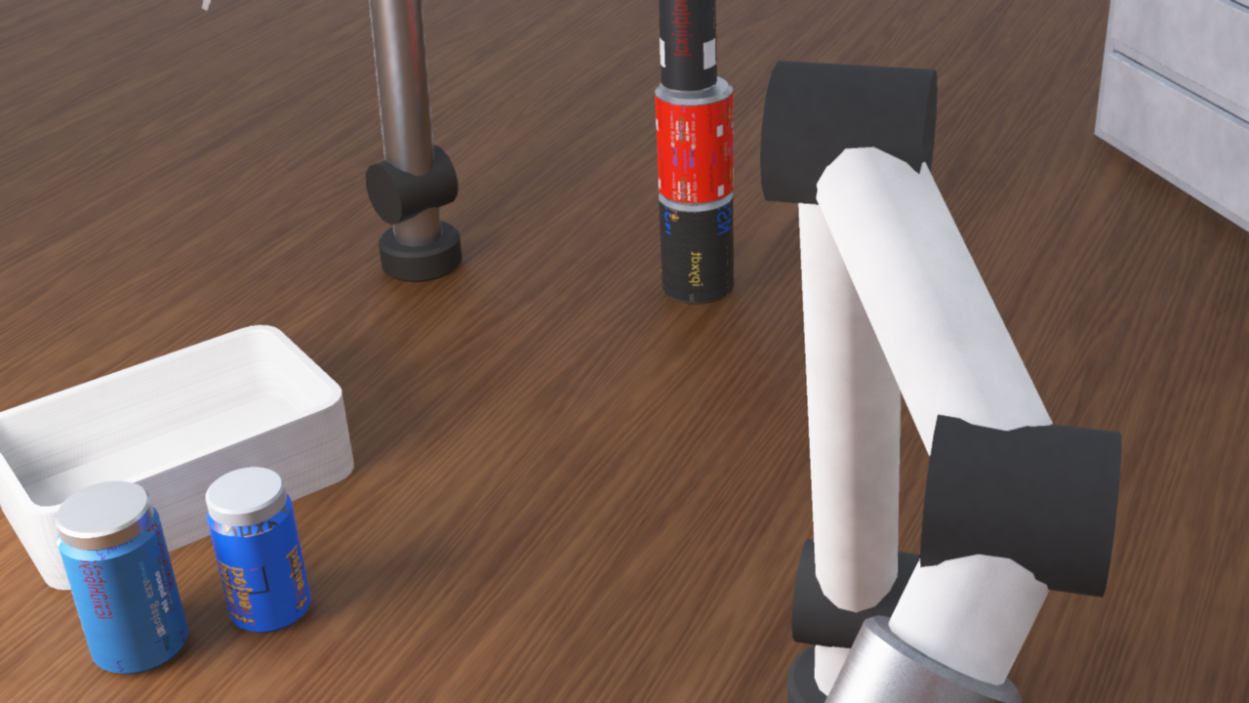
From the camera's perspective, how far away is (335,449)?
127.8 centimetres

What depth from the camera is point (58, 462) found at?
131.4cm

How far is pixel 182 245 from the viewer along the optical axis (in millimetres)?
1698

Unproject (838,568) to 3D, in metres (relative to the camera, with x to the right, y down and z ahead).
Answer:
(0.130, 0.132, 0.918)

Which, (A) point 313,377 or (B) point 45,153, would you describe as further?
(B) point 45,153

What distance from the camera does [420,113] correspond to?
59.70 inches

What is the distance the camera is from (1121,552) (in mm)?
1166

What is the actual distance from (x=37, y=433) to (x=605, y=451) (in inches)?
19.12

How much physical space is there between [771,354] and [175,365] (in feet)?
1.79

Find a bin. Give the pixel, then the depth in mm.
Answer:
(172, 428), 1367 mm

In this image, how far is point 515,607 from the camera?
45.01 inches

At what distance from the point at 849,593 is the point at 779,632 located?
18.5 centimetres

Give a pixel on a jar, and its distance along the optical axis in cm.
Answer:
(258, 549), 108.7 cm

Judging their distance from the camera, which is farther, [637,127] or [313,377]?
[637,127]

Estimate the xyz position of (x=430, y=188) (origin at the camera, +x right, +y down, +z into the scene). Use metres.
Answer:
(-0.200, -0.167, 1.559)

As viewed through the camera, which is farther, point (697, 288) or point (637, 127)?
point (637, 127)

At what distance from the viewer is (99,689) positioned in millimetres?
1088

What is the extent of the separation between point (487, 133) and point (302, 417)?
769 millimetres

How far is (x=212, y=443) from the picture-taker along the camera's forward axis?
1348mm
